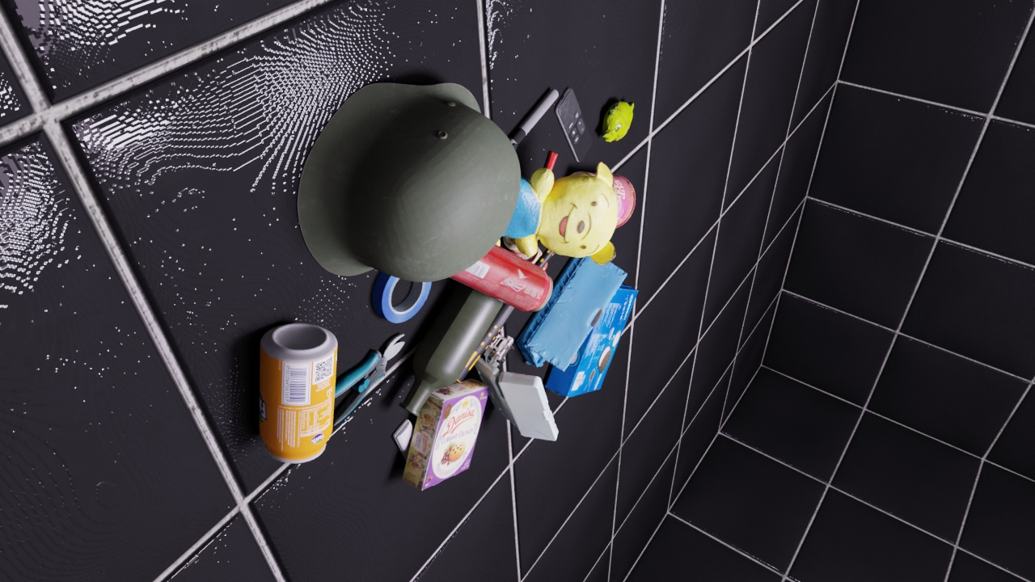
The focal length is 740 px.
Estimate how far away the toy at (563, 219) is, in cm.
104.3
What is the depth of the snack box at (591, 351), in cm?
152.3
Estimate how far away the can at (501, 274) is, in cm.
100.2
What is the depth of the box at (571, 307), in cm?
134.2
